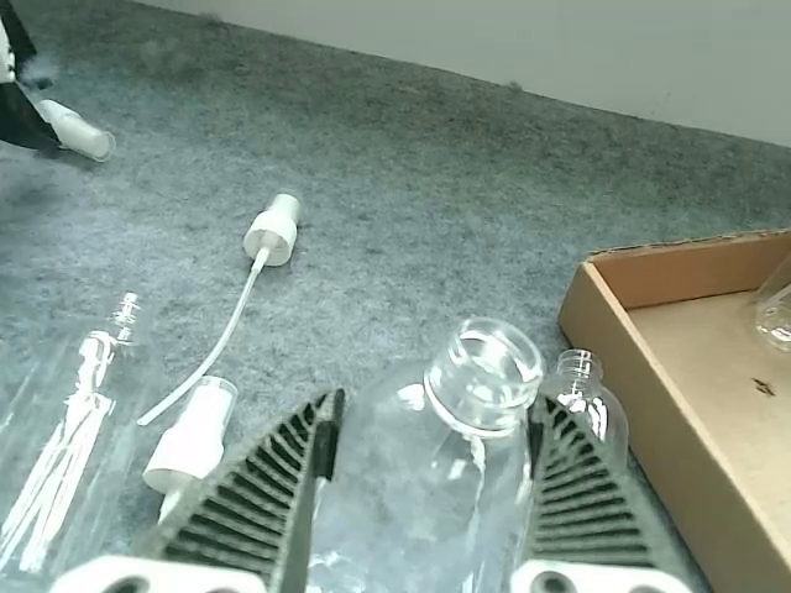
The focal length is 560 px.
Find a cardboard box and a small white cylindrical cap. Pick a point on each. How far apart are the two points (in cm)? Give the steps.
Cardboard box: pixel (665, 311), depth: about 28.9 cm
Small white cylindrical cap: pixel (78, 136), depth: about 30.6 cm
Difference in the image plane: about 32.8 cm
Depth difference = 30.6 - 28.9 = 1.7 cm
Distance = sqrt(difference in the image plane^2 + depth difference^2) = sqrt(32.8^2 + 1.7^2) = 32.8 cm
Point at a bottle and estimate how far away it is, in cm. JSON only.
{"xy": [67, 425], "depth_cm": 21.1}
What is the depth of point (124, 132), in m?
0.338
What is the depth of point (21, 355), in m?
0.229
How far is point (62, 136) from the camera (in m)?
0.307
